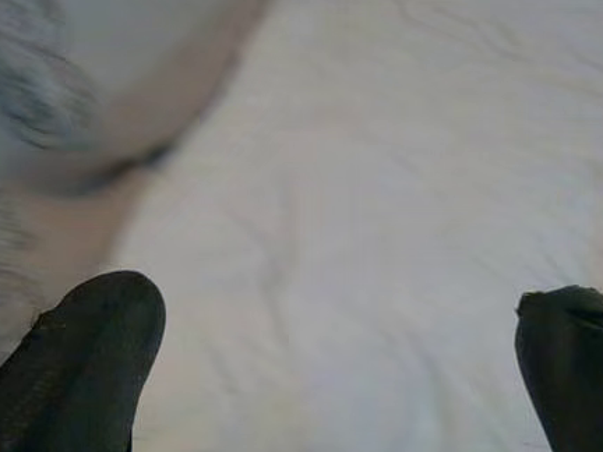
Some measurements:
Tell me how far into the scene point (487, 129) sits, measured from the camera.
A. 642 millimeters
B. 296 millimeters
A. 642 millimeters

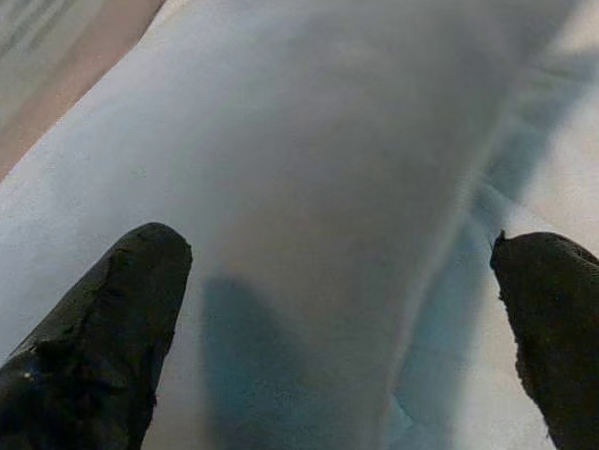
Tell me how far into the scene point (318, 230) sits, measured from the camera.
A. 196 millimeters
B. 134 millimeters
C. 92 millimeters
B. 134 millimeters

